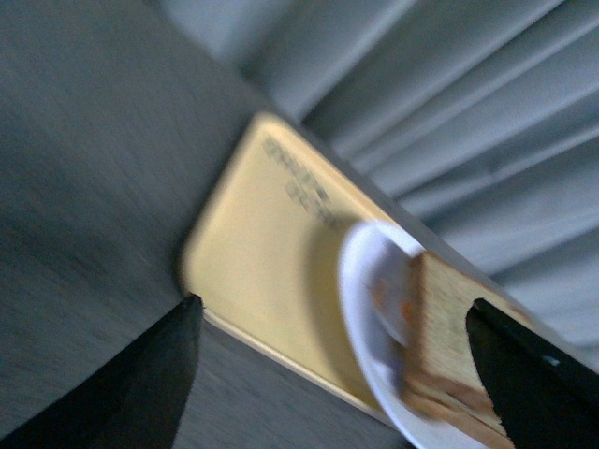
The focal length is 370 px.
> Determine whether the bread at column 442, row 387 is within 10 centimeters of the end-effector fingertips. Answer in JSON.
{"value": false}
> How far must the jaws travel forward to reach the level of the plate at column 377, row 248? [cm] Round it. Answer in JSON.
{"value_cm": 23}
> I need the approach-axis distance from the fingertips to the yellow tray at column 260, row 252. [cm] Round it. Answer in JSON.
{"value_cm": 17}
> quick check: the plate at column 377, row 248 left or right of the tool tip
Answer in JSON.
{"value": "right"}
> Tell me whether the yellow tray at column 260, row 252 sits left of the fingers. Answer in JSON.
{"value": true}
